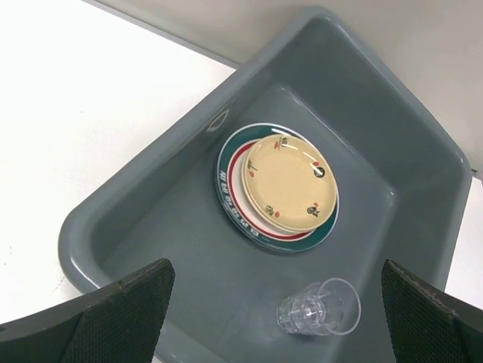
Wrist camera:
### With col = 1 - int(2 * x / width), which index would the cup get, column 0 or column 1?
column 0

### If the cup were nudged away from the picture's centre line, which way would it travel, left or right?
right

